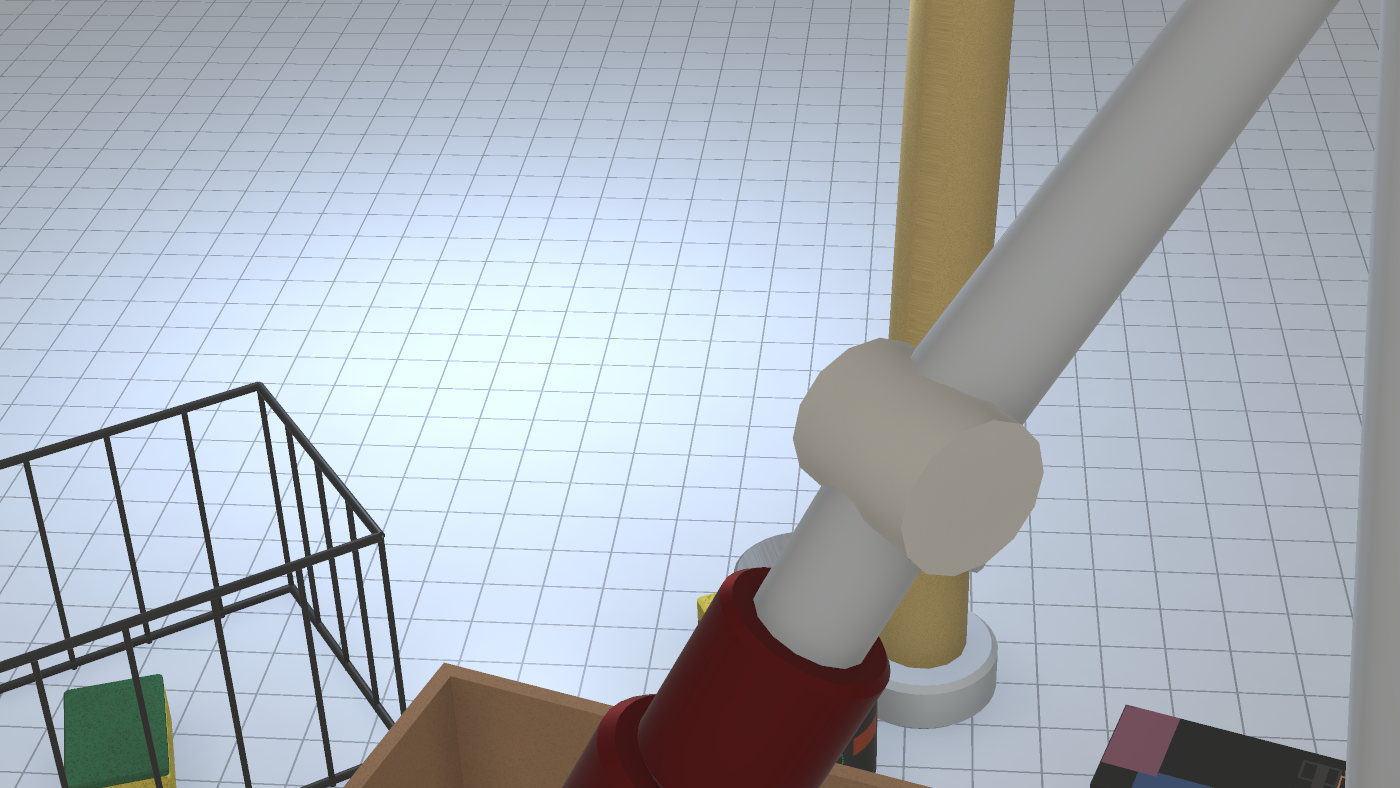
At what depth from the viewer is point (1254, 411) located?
1.654 metres

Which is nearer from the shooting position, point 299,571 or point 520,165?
point 299,571

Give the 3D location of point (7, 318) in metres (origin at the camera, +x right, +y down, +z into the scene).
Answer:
(-0.584, -0.064, 1.834)

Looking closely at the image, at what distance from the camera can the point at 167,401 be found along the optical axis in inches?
67.48

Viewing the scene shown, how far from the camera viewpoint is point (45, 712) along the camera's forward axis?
1.197 m

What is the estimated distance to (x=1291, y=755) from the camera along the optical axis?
1.213 m

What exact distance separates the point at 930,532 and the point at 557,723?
60.9cm

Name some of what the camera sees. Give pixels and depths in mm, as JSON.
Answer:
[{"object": "sponge", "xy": [117, 735], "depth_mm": 1317}]

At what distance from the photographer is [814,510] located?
26.37 inches

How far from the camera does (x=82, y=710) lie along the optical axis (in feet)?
4.388

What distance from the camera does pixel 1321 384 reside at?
5.524 feet

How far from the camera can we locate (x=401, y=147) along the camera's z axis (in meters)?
2.095

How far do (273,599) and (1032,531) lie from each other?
530 mm

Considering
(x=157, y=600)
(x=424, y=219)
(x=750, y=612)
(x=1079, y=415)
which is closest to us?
(x=750, y=612)

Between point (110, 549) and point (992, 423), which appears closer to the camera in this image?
point (992, 423)

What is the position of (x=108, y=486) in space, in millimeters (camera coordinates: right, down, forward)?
(-439, 69, 1615)

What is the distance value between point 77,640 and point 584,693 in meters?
0.344

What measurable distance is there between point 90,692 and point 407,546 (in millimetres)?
266
